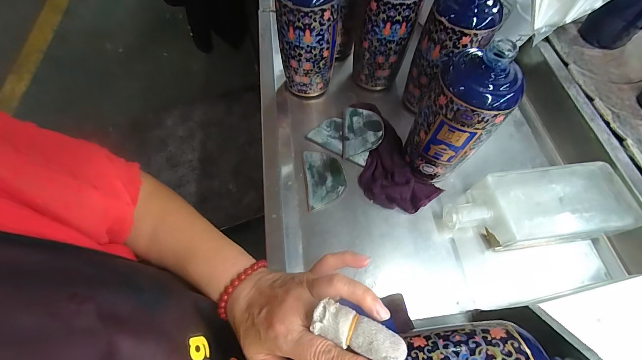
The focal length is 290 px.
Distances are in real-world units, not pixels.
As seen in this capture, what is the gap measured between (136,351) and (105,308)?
0.112ft

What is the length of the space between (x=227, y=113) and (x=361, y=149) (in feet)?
3.042

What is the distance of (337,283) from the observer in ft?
0.757

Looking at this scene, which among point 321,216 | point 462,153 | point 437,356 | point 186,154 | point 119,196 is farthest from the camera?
point 186,154

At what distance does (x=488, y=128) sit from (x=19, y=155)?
0.388 m

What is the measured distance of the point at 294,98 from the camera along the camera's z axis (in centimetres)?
48.2

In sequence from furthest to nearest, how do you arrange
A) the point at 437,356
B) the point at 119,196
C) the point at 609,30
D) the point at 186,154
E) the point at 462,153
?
the point at 186,154
the point at 609,30
the point at 462,153
the point at 119,196
the point at 437,356

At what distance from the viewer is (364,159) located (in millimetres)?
421

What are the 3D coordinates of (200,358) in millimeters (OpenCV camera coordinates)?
(-92, 137, 221)

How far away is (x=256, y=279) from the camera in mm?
278

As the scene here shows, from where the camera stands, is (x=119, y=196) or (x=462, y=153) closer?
(x=119, y=196)

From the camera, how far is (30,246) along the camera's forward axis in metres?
0.176

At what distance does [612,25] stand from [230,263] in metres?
0.699

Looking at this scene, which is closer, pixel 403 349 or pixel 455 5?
pixel 403 349

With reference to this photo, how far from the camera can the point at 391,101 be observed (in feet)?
1.673

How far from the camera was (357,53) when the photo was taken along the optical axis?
45.9cm

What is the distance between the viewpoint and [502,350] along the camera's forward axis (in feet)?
0.643

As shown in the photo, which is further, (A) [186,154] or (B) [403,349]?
(A) [186,154]

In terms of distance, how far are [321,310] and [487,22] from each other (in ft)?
1.199

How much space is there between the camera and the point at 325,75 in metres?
0.445

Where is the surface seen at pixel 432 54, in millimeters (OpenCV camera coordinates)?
(144, -163, 374)

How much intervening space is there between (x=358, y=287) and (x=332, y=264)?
0.037 m

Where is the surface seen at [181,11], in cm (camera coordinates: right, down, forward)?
(-78.1, -94.7, 161.7)
